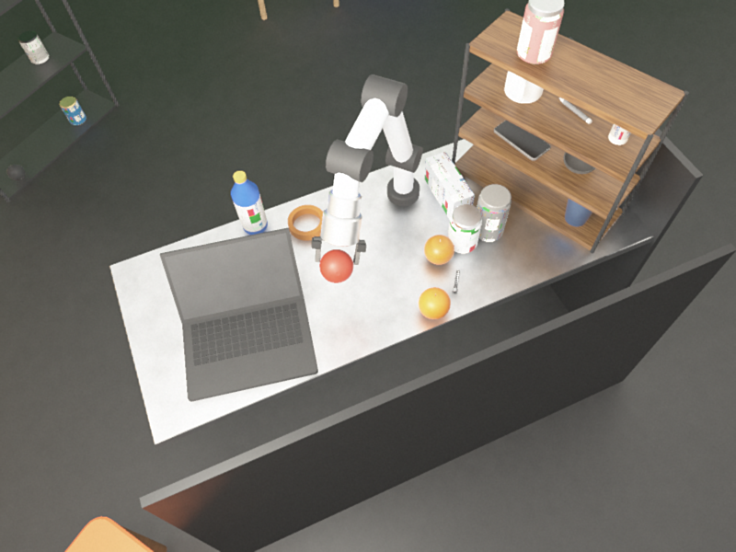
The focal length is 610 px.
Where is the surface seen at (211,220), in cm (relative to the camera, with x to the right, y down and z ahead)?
(-63.8, -22.6, 249.0)

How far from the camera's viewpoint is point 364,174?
1.252m

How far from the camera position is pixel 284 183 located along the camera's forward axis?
2.577 meters

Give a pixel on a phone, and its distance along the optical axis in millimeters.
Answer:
(523, 140), 1589 millimeters

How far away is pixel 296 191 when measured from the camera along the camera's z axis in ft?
8.372

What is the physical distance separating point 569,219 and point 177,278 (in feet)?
3.303

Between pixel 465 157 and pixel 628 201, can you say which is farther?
pixel 465 157

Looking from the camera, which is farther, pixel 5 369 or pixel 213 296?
pixel 5 369

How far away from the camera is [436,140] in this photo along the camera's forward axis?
2.675 m

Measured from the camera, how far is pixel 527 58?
1340mm

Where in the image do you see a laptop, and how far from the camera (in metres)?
(240, 314), 1.520 metres

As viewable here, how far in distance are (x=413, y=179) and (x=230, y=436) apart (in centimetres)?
104.0

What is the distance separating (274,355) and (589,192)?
0.862 m

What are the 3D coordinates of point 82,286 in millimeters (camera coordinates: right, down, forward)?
(-1095, 41, 2346)

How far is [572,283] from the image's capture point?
2.115 metres

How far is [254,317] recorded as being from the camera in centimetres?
151.3

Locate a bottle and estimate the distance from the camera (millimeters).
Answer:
(248,204), 1548 millimeters

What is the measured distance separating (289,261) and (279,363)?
0.247 meters

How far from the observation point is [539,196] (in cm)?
167.3

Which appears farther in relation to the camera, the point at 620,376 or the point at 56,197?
the point at 56,197
